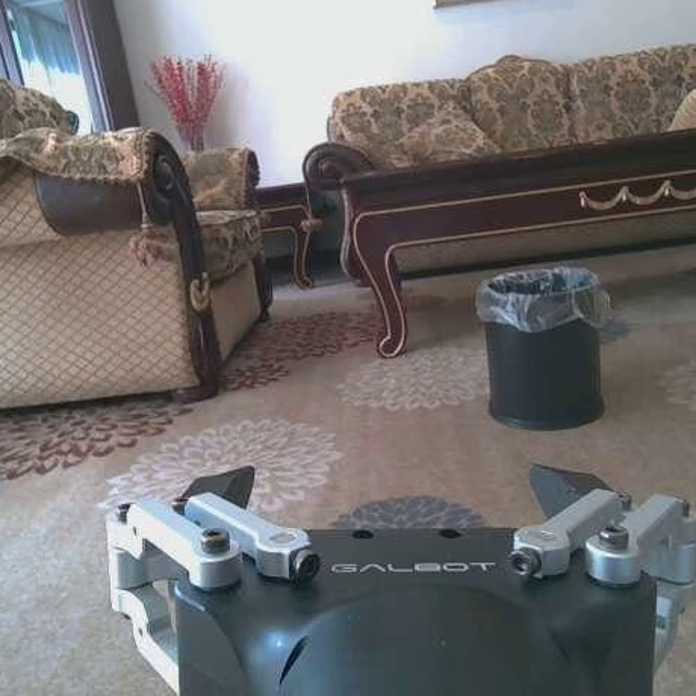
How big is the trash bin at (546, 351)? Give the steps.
Real size ≈ 31.2 cm
Opposite edges: (539, 271), (554, 428)
Apparent size = √((554 - 539)² + (428 - 271)²) = 158 px
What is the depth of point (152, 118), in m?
3.493
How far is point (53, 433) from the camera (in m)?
1.454
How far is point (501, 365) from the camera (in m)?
1.150
